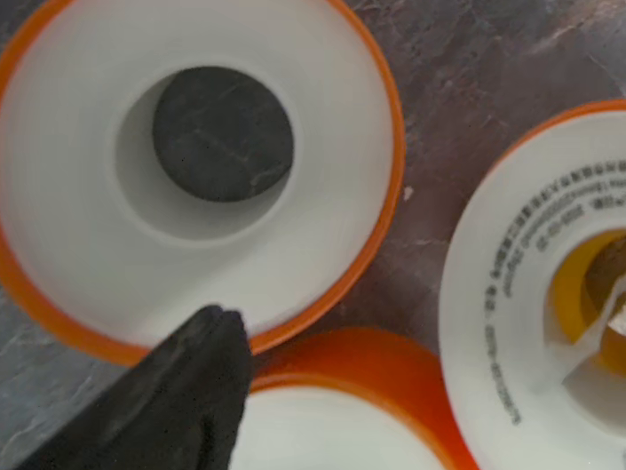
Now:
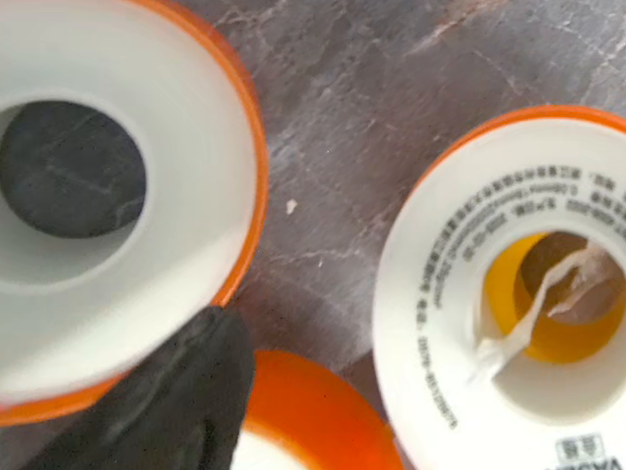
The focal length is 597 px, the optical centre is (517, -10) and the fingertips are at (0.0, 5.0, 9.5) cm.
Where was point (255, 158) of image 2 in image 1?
[392, 140]
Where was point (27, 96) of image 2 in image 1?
[195, 61]
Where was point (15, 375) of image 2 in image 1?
[159, 321]
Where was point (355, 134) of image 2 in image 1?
[472, 128]
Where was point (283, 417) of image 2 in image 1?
[405, 396]
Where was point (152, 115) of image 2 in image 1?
[301, 88]
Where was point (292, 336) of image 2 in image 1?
[400, 321]
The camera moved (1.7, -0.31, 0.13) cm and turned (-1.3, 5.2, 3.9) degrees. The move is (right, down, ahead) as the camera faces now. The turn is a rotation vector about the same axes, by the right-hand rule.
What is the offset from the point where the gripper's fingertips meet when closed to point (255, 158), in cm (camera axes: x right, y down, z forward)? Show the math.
Same point in image 1: (392, 140)
Lens distortion: small
Without the rotation = (392, 140) rotated by (1.3, -5.2, -3.9) degrees = (345, 139)
Disparity in x = 345 − 255 = 90 px
Pixels from centre = 345 − 517 = -172 px
Depth = (focal length × move right − pixels from centre × move ahead) ÷ disparity = (597 × 1.7 − (-172) × 0.13) ÷ 90 = (1014.9 − (-22.36)) ÷ 90 = 1037.26 ÷ 90 = 11.5 cm
Right of the camera ≈ -5.0 cm
Down from the camera ≈ 3.0 cm
Offset = (right, down, depth) − fingertips = (-5.0, 3.0, 11.5) − (0.0, 5.0, 9.5) = (-5.0, -2.0, 2.0) cm
Would the fingertips close on that exact spot? no
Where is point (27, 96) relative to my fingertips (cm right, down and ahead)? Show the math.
Same point in image 1: (195, 61)
Lens distortion: small
Without the rotation = (195, 61) rotated by (1.3, -5.2, -3.9) degrees = (128, 76)
Disparity in x = 128 − 27 = 101 px
Pixels from centre = 128 − 517 = -389 px
Depth = (focal length × move right − pixels from centre × move ahead) ÷ disparity = (597 × 1.7 − (-389) × 0.13) ÷ 101 = (1014.9 − (-50.57)) ÷ 101 = 1065.47 ÷ 101 = 10.5 cm
Right of the camera ≈ -8.6 cm
Down from the camera ≈ 1.7 cm
Offset = (right, down, depth) − fingertips = (-8.6, 1.7, 10.5) − (0.0, 5.0, 9.5) = (-8.6, -3.3, 1.0) cm
Would the fingertips close on that exact spot? no
